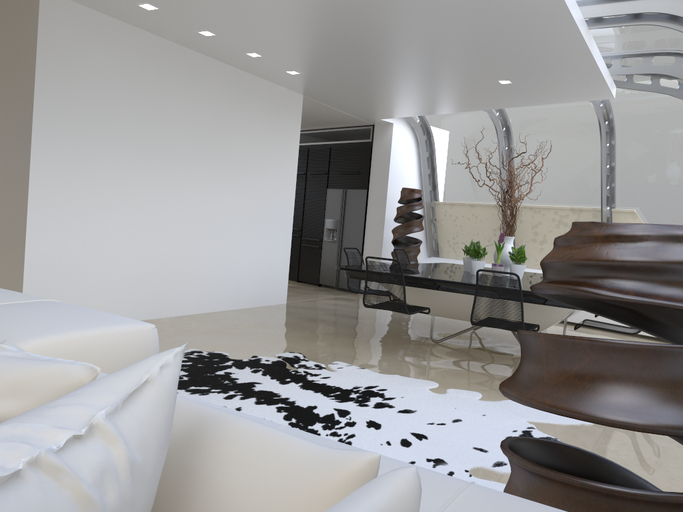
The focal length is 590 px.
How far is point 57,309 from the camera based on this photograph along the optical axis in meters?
1.69

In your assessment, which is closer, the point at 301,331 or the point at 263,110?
the point at 301,331

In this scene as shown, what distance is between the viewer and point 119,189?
574cm

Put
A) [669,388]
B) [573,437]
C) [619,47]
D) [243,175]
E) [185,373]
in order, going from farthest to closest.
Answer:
[243,175]
[619,47]
[185,373]
[573,437]
[669,388]

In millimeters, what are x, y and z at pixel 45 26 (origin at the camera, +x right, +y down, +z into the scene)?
(-2479, -1926, 4957)

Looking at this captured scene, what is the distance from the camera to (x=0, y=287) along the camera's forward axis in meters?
5.19

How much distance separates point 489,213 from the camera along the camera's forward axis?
9.77m

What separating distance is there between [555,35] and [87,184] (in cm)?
433

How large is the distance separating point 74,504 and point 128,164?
5.69m

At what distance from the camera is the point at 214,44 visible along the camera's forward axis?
608 cm

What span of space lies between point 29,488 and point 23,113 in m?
5.31

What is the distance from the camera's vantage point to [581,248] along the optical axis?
1.49 metres

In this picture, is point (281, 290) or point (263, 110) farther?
point (281, 290)

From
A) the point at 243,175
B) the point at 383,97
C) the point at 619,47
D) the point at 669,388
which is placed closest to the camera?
the point at 669,388

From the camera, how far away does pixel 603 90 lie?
259 inches

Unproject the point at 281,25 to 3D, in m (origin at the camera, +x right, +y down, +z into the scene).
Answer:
(-0.54, -2.07, 5.32)

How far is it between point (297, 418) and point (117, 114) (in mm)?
3683

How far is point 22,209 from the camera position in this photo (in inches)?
198

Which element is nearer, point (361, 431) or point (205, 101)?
point (361, 431)

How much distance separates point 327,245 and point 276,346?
5401 mm

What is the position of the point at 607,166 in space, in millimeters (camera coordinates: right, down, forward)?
(3709, -1249, 8234)

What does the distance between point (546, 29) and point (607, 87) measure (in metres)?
1.98

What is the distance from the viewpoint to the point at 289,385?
416 cm
